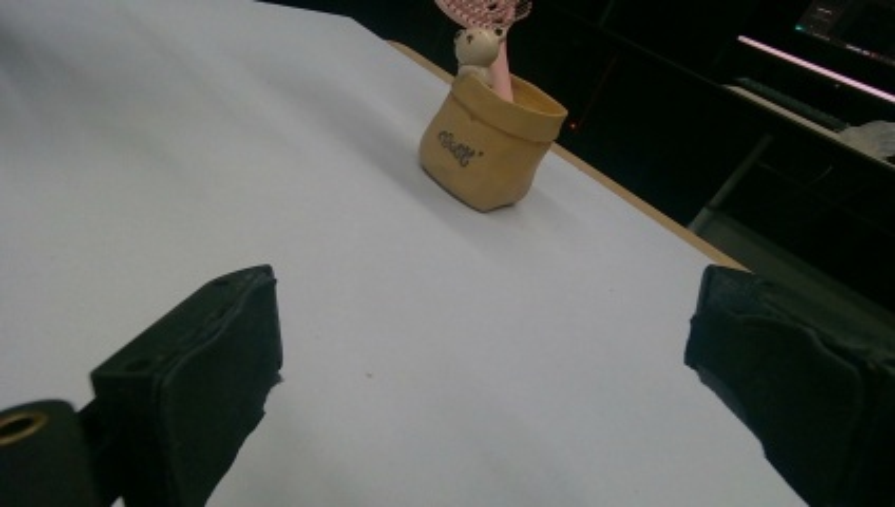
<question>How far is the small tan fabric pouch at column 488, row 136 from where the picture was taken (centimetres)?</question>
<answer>Estimated at 29.0 cm.</answer>
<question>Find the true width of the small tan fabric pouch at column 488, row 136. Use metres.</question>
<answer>0.076 m, roughly.</answer>
